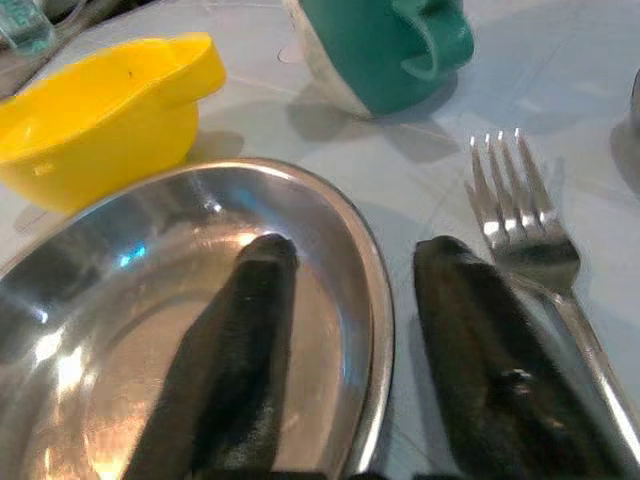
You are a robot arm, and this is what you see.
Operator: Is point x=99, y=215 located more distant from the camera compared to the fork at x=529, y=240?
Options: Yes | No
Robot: Yes
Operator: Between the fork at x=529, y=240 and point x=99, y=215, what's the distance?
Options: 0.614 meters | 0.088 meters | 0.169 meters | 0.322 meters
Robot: 0.169 meters
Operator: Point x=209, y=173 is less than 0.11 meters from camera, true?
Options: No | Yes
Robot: No
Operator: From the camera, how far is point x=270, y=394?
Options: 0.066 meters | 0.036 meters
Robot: 0.066 meters
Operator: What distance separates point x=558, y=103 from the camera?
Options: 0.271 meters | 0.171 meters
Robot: 0.171 meters
